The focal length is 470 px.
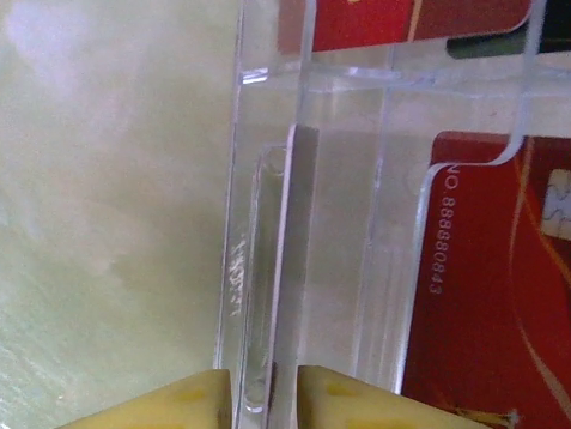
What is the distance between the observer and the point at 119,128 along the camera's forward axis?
0.329 ft

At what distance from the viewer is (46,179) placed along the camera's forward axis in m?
0.098

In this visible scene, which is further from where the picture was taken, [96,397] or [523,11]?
[96,397]

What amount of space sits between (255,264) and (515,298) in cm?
5.7

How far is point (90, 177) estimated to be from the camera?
0.101 m

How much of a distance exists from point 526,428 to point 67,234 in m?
0.098

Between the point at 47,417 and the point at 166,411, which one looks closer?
the point at 166,411

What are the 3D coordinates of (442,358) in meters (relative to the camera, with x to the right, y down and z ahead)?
(0.031, 0.029, 0.095)

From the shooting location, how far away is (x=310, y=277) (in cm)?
12.1

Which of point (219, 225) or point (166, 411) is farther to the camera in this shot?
point (219, 225)

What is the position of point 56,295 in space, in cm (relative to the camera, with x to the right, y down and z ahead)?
(-5.2, 1.8, 10.3)

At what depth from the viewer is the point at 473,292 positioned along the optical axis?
0.090 meters

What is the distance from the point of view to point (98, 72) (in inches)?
3.81

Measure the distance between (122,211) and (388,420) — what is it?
6.9 centimetres

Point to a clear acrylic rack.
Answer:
[348,219]

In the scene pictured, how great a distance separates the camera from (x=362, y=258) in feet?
0.409

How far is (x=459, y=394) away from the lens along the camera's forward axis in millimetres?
93

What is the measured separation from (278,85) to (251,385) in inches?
2.98
